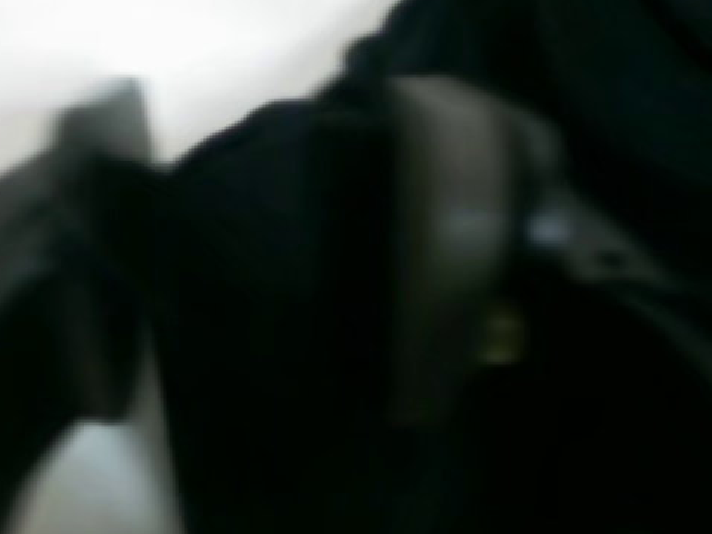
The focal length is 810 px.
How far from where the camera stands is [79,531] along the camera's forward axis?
9.4cm

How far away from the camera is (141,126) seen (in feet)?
0.35

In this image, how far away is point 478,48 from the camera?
102 millimetres

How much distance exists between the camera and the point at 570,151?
3.85 inches

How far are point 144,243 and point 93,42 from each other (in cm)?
3.6

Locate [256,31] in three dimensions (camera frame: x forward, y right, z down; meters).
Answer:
(0.114, -0.015, -0.035)

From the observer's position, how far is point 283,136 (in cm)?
9.6

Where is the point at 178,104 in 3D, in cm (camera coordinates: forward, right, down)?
(10.9, -2.5, -2.3)

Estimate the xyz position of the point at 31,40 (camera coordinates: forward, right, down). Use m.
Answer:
(0.108, -0.046, -0.032)

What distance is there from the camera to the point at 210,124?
0.11 m

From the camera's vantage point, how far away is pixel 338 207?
3.70 inches

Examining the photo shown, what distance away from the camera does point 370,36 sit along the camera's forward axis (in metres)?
0.11

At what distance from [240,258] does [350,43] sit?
0.04 metres

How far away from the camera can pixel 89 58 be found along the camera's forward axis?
109 mm
